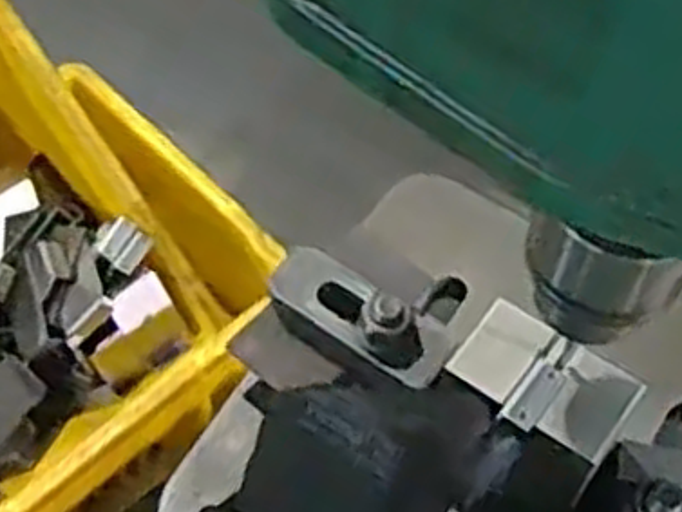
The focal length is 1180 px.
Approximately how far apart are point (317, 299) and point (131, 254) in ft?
0.808

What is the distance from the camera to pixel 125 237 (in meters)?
0.759

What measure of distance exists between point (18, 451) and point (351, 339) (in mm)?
320

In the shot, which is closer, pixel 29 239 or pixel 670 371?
pixel 670 371

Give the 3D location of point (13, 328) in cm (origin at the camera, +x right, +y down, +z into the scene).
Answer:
(-21.7, 4.8, 78.2)

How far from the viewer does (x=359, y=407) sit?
1.423 feet

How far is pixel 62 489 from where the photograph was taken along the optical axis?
0.711 m

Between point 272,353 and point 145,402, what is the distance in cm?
20.7

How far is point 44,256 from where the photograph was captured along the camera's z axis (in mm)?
763

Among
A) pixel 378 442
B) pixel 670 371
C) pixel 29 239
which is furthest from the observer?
pixel 29 239

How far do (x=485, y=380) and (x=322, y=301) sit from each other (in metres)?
0.109

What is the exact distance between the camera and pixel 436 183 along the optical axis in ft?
2.001

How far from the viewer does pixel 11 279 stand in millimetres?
783

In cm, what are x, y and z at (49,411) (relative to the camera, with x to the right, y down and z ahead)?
(-19.2, 10.3, 77.5)

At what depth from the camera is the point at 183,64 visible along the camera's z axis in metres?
1.036

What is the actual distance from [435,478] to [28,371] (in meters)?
0.420

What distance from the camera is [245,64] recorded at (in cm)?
98.0

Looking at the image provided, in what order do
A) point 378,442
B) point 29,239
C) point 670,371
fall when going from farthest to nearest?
point 29,239, point 670,371, point 378,442

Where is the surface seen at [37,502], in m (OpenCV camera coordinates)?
(-0.183, 0.148, 0.703)

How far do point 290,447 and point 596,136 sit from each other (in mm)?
249

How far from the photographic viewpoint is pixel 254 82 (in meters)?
0.971

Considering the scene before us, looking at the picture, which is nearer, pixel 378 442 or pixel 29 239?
pixel 378 442
